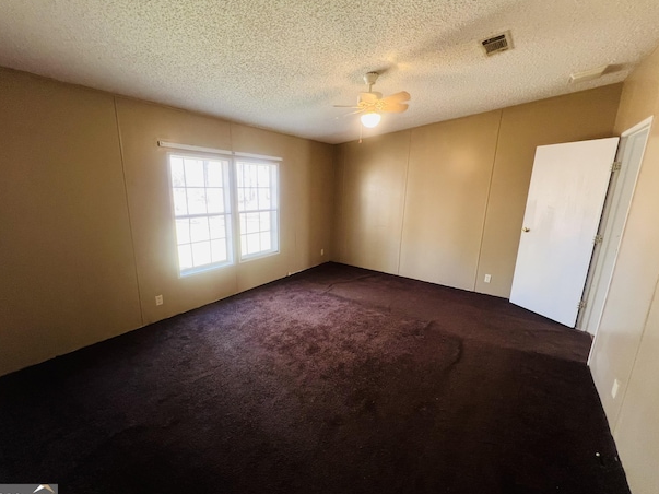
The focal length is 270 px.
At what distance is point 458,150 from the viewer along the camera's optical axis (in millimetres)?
3932

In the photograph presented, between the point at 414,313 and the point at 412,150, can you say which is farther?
the point at 412,150

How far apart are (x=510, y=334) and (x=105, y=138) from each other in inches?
176

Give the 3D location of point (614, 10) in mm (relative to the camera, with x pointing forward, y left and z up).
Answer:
(1646, -1744, 1449)

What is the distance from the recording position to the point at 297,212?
4712 millimetres

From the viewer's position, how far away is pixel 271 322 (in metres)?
3.06

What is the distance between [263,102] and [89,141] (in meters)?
1.62

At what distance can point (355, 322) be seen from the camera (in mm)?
3109

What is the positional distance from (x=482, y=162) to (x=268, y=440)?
160 inches

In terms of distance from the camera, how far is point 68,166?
2.26 m

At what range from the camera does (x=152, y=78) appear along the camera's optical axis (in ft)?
7.15

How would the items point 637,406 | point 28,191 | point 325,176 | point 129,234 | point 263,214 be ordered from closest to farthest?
point 637,406, point 28,191, point 129,234, point 263,214, point 325,176

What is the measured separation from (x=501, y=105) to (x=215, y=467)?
453 cm

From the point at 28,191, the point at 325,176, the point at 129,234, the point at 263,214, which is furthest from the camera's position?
the point at 325,176

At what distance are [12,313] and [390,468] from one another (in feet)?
9.82

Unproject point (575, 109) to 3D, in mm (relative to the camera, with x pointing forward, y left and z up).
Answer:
(3089, -2826, 1579)

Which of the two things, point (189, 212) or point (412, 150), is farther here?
point (412, 150)

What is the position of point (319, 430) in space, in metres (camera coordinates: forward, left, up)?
(1.70, 0.06, -1.17)

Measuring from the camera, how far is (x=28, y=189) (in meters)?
2.09

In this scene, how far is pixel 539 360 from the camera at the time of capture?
8.06ft

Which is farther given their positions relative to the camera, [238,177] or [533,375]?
[238,177]

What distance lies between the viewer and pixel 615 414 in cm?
168

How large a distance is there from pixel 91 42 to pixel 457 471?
3.33 metres
